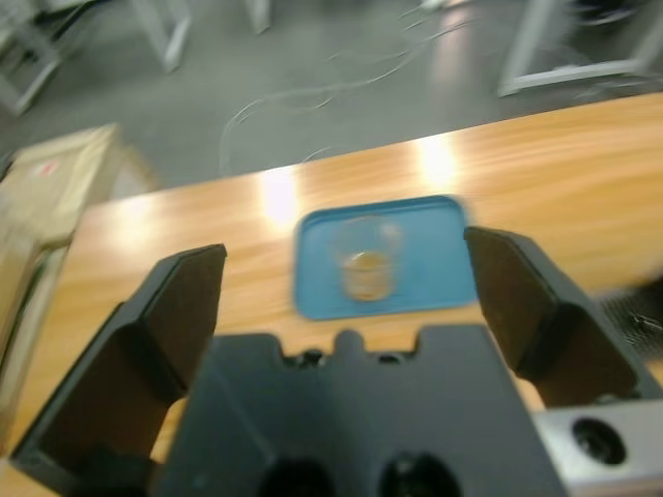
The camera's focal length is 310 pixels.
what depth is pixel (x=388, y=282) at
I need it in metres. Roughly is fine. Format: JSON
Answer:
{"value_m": 0.37}
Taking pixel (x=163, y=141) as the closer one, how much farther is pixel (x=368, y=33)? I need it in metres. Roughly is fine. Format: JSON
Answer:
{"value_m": 0.29}
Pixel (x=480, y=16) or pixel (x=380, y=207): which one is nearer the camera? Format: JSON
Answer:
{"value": "pixel (x=380, y=207)"}
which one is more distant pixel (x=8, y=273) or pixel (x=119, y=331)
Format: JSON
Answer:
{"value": "pixel (x=8, y=273)"}
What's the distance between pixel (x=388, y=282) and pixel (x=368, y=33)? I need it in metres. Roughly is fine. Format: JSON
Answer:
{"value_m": 2.44}
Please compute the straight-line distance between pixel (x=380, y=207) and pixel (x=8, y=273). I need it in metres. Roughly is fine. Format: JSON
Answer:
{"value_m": 0.70}
